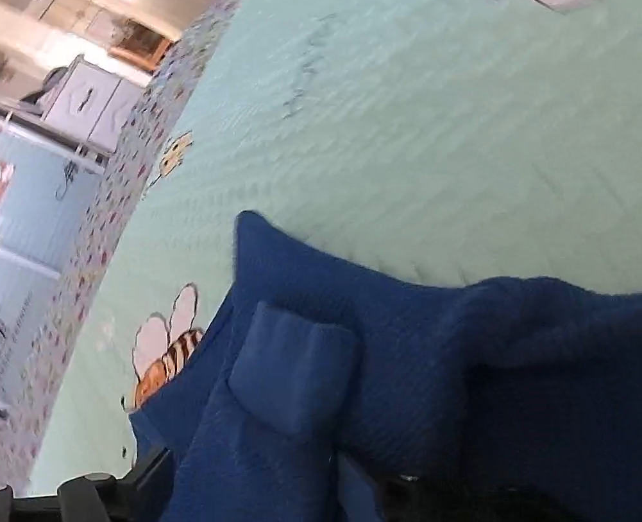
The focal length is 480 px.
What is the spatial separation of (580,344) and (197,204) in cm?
39.5

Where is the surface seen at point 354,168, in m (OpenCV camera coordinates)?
(0.019, -0.050, 0.256)

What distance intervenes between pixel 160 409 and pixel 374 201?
0.581ft

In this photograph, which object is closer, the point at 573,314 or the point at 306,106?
the point at 573,314

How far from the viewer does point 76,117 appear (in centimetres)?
196.6

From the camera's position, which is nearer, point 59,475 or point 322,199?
point 322,199

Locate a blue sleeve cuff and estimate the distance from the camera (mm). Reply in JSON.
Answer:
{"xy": [295, 374], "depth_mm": 168}

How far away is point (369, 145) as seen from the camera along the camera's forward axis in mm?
255

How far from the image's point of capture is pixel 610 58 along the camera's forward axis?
0.15 m

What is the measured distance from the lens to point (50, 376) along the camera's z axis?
748 mm

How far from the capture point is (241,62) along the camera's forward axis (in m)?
0.57

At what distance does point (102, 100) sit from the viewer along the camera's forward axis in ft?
6.65

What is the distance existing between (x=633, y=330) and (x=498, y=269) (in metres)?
0.06

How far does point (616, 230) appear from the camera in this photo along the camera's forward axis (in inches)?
5.01

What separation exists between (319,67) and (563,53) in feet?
0.74

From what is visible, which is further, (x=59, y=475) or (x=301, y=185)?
(x=59, y=475)

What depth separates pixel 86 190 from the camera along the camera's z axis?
205.0 centimetres

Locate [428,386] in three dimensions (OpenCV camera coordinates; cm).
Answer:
(3.1, 3.4, 12.8)
